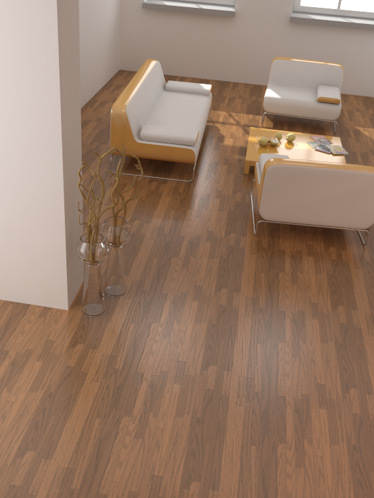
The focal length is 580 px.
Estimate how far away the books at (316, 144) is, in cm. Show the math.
Opposite edges: (306, 142), (326, 145)
Physical size ≈ 21.8 cm
Size in the image = sqrt((326 - 306)^2 + (145 - 142)^2) = 20 px
Depth = focal length * physical size / size in the image = 580 * 21.8 / 20 = 632.2 cm
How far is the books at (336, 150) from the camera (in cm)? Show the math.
Opposite edges: (325, 144), (347, 154)
Physical size ≈ 25.4 cm
Size in the image = sqrt((347 - 325)^2 + (154 - 144)^2) = 24 px
Depth = focal length * physical size / size in the image = 580 * 25.4 / 24 = 613.8 cm
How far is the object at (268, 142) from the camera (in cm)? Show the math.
Opposite edges: (258, 141), (280, 142)
Physical size ≈ 23.2 cm
Size in the image = sqrt((280 - 258)^2 + (142 - 141)^2) = 22 px
Depth = focal length * physical size / size in the image = 580 * 23.2 / 22 = 611.6 cm
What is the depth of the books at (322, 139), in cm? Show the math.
Opposite edges: (310, 136), (330, 140)
Physical size ≈ 22.6 cm
Size in the image = sqrt((330 - 310)^2 + (140 - 136)^2) = 20 px
Depth = focal length * physical size / size in the image = 580 * 22.6 / 20 = 655.4 cm
